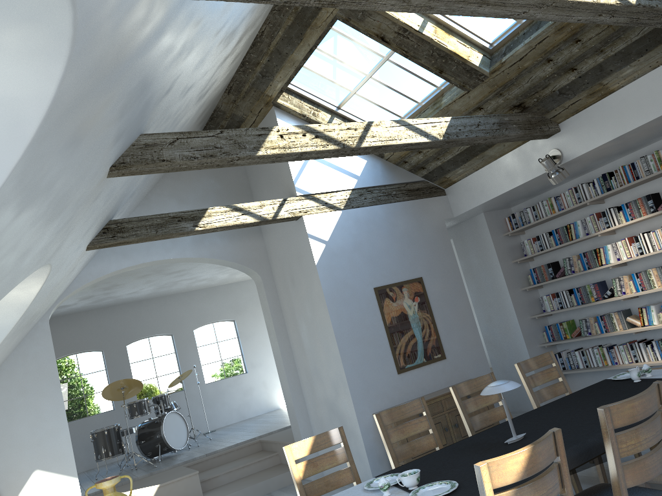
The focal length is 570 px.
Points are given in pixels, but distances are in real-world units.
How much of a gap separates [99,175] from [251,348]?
30.6 ft

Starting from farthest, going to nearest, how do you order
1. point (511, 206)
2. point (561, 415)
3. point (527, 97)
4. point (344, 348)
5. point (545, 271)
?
1. point (511, 206)
2. point (545, 271)
3. point (344, 348)
4. point (527, 97)
5. point (561, 415)

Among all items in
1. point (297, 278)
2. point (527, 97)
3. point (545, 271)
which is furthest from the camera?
point (545, 271)

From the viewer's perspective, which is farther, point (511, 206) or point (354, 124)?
point (511, 206)

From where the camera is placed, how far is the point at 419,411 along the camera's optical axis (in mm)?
4402

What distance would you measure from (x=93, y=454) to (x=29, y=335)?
5.51m

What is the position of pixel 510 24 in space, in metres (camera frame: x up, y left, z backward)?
(2.11, -1.69, -5.40)

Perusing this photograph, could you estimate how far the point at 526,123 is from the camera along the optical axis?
5858 millimetres

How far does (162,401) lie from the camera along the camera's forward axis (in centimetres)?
966

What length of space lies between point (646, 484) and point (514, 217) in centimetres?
511

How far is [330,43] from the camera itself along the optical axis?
6.15m

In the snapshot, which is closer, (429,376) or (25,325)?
(25,325)

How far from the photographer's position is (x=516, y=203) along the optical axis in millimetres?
7926

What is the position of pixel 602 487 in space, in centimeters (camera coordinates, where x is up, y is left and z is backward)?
(-124, -141, -298)

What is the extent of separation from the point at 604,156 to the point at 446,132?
219 cm

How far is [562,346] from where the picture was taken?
7825 millimetres

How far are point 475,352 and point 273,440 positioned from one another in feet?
10.3

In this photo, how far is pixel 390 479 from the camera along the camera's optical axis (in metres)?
3.32

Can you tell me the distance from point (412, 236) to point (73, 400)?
761cm

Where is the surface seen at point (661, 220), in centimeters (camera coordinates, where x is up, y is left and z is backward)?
(31, -368, -640)

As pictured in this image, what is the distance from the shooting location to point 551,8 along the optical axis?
330 centimetres

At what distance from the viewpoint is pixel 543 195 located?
7.72 metres

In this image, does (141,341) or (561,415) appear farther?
(141,341)
